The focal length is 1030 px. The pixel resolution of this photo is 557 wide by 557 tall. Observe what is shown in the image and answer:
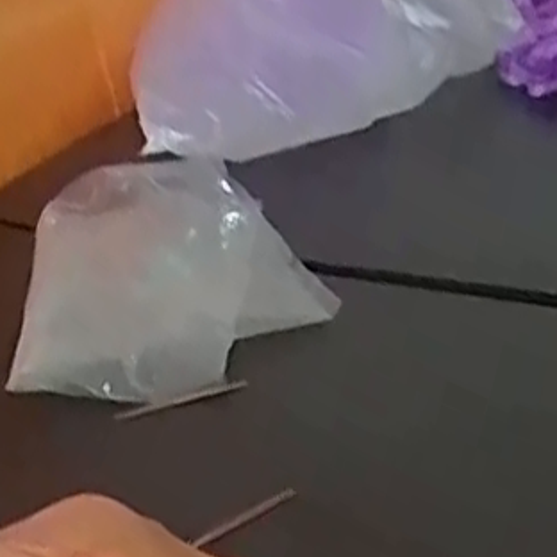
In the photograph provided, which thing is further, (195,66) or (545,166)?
(545,166)

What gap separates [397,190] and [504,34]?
0.151 meters

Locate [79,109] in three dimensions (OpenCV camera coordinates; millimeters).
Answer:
(-142, -120, 788)

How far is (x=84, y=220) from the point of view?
1.962 feet

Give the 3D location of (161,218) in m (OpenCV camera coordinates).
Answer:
(-0.064, -0.032, 0.588)

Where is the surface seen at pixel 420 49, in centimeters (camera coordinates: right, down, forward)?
(9.4, -14.9, 69.3)

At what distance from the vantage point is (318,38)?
0.688 metres

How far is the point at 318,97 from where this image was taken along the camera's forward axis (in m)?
0.670

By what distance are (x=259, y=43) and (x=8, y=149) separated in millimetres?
227

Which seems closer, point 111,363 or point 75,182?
point 111,363

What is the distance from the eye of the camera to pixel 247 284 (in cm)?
53.0

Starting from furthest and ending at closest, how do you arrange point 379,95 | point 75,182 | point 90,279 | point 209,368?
1. point 379,95
2. point 75,182
3. point 90,279
4. point 209,368

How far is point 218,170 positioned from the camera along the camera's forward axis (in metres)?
0.637

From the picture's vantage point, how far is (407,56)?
0.692 metres

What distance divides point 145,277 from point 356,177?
0.231 metres

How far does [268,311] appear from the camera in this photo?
1.664 ft

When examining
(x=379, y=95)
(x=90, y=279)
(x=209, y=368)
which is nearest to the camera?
(x=209, y=368)

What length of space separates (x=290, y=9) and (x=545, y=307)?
292 mm

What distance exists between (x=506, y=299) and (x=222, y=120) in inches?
9.14

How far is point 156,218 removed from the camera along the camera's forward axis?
1.943 feet

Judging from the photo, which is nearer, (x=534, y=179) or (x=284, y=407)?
(x=284, y=407)

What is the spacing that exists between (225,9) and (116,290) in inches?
9.25

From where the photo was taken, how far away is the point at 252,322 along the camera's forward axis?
1.652ft
